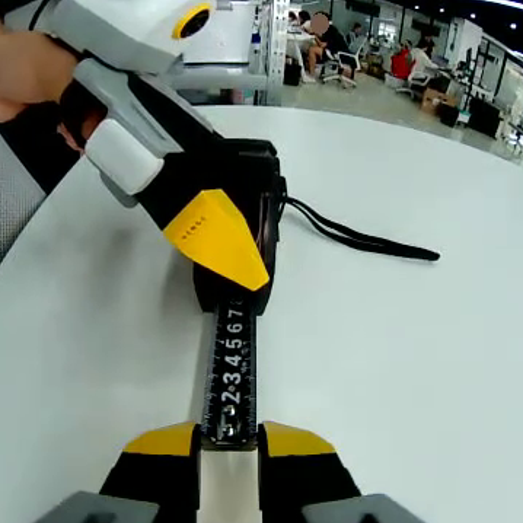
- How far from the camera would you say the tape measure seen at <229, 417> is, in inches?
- 4.6 in.
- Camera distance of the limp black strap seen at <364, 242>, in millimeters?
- 229 mm.
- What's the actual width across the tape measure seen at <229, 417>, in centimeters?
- 2.1 cm.
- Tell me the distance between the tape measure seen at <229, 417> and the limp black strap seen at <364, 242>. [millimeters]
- 177 mm.
